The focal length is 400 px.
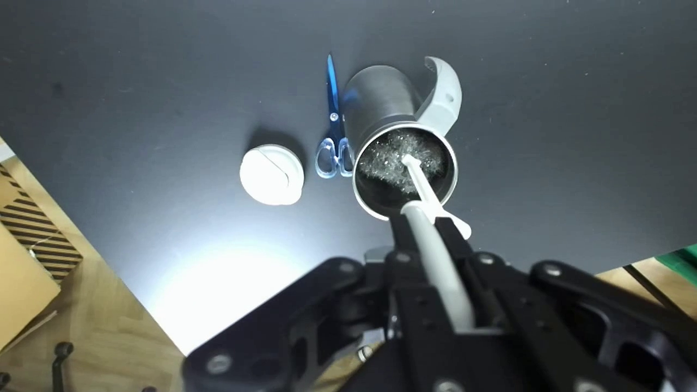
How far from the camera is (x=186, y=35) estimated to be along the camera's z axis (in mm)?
479

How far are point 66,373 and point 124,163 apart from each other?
5.933ft

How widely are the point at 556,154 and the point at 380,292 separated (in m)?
0.534

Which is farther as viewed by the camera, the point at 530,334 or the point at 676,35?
the point at 676,35

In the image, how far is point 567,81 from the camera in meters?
0.518

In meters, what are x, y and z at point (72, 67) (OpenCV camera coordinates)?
(-0.343, -0.161, 0.493)

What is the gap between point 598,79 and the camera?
1.698 ft

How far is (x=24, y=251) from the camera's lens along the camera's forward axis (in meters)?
1.248

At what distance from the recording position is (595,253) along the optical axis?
2.125 ft

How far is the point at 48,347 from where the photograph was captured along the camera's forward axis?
68.51 inches

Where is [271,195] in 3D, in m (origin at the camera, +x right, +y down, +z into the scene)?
(-0.112, -0.004, 0.564)

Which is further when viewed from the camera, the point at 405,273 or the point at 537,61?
the point at 537,61

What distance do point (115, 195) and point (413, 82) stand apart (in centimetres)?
44.8

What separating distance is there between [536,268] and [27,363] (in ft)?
7.712

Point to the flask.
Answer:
(379,95)

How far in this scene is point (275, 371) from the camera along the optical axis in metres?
0.086

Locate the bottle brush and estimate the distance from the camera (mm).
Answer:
(435, 256), 137 mm

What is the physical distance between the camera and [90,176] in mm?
561

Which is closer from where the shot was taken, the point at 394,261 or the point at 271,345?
the point at 271,345
